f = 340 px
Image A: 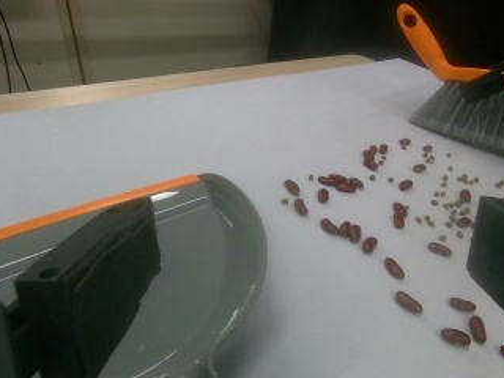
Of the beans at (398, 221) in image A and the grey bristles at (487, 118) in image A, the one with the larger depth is the grey bristles.
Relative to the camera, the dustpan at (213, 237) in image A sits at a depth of twenty-two centimetres.
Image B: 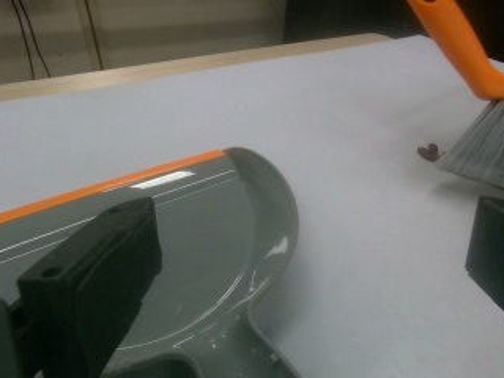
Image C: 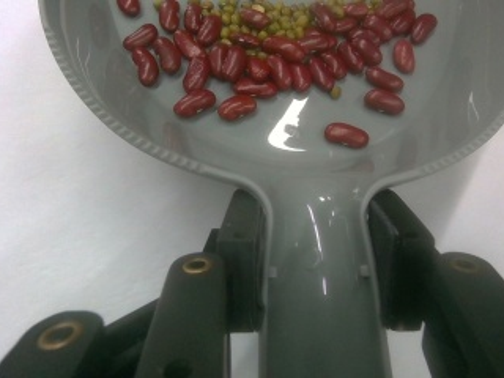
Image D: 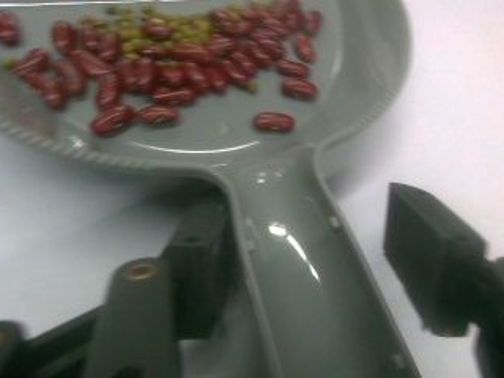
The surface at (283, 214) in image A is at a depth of twenty-five centimetres.
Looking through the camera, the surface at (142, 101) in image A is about thirty-eight centimetres away.
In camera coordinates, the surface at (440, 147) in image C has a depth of ten centimetres.
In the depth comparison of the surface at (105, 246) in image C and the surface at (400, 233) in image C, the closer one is the surface at (400, 233) in image C.
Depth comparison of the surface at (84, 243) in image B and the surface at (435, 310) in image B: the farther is the surface at (435, 310) in image B.
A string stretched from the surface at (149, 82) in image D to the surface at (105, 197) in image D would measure five centimetres.
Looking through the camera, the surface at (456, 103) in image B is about thirty-nine centimetres away.
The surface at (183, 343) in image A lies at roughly seventeen centimetres from the camera.
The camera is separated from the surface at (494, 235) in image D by thirteen centimetres.
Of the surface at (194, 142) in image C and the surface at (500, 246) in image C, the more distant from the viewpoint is the surface at (500, 246) in image C.
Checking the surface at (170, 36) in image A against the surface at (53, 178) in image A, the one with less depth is the surface at (53, 178) in image A.
